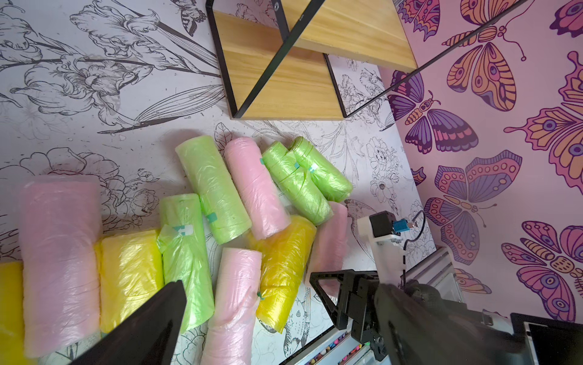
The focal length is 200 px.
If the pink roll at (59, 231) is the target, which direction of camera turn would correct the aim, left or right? left
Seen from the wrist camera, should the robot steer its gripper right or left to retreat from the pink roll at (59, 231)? right
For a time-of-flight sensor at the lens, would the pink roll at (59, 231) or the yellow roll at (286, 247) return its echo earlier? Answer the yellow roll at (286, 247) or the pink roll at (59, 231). the pink roll
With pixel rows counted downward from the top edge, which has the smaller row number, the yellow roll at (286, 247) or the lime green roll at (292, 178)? the lime green roll
